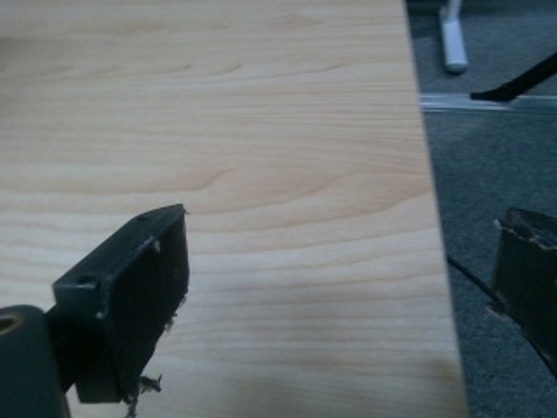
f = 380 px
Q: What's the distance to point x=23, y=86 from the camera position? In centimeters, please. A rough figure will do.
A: 26 cm
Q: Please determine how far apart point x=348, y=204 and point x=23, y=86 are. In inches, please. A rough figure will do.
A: 9 in
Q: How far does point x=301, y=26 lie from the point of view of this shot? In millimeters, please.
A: 276 mm
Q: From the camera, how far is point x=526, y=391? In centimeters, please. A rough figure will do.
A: 62 cm
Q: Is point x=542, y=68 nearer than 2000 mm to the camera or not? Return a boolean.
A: true
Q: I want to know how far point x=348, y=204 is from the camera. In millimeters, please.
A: 157 mm
